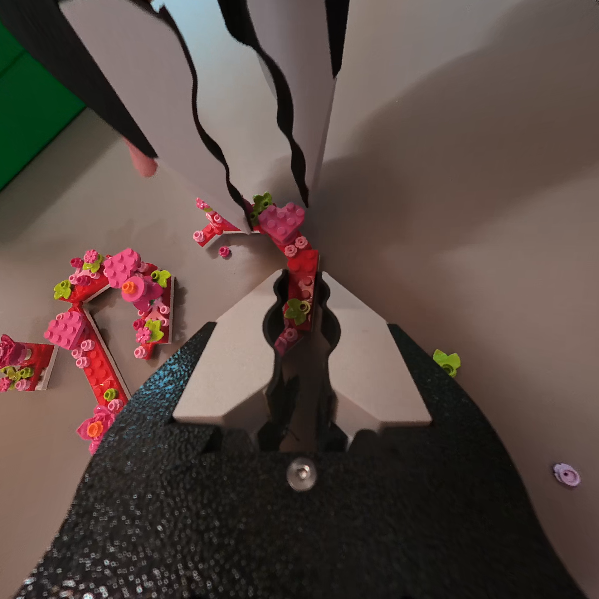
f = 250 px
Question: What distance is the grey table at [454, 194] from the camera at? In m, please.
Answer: 0.148 metres.

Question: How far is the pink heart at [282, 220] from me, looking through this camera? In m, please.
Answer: 0.145 metres.

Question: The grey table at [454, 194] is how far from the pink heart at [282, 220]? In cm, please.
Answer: 10.3 centimetres.

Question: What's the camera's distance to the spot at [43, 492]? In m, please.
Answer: 0.163 metres.

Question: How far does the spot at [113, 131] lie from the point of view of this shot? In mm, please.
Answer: 239 millimetres.

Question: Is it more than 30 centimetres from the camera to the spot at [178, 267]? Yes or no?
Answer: No.

